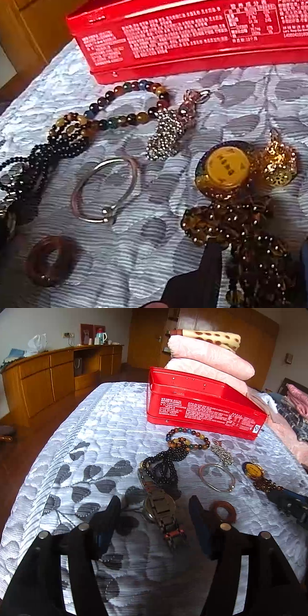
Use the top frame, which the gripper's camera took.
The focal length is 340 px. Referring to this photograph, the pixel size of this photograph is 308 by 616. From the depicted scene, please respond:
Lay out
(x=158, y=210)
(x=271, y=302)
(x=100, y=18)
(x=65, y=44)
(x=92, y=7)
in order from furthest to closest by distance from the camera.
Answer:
(x=65, y=44) → (x=92, y=7) → (x=100, y=18) → (x=158, y=210) → (x=271, y=302)

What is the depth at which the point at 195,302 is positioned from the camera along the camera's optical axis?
81mm

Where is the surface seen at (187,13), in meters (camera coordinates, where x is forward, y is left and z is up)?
(0.214, -0.018, 0.095)

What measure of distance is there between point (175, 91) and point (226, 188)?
11.2 cm

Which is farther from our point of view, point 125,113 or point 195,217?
point 125,113

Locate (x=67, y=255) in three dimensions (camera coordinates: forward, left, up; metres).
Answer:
(0.170, 0.048, -0.052)

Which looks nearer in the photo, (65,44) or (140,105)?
(140,105)

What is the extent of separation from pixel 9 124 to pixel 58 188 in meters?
0.166

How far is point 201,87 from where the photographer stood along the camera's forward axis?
231 mm

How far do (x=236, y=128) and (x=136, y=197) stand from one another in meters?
0.068

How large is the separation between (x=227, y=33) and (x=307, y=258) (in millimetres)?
167

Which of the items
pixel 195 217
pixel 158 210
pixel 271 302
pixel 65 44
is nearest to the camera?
pixel 271 302

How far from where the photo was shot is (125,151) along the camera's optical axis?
0.215 m

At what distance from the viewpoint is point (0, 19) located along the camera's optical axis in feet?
5.173

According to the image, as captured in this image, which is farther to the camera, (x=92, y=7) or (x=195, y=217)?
(x=92, y=7)

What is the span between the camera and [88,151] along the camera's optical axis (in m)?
0.234

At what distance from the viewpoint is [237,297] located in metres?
0.104

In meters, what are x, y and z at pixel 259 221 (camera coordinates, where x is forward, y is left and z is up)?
(0.121, -0.039, -0.026)

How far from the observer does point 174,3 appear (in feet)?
0.700

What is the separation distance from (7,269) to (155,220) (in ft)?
0.343

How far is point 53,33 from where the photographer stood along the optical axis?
1586 mm

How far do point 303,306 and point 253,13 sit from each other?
17.3 cm

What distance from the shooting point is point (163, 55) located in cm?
25.0
